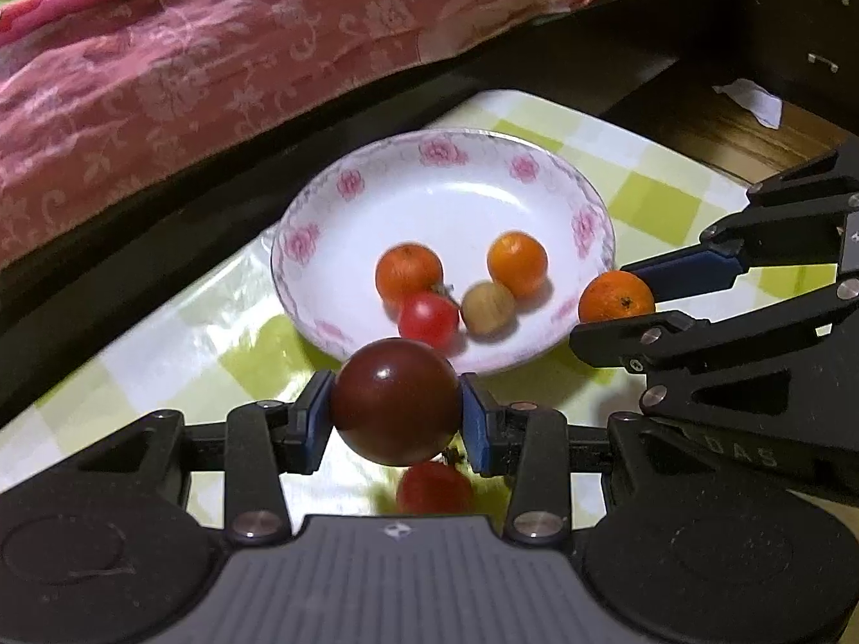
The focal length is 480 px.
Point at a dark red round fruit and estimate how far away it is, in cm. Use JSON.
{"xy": [394, 406], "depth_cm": 12.5}
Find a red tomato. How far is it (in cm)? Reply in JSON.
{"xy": [430, 318], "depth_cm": 22.0}
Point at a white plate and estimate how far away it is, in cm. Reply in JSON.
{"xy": [448, 191], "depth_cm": 31.0}
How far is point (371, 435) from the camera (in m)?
0.13
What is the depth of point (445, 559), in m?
0.05
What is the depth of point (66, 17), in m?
0.22
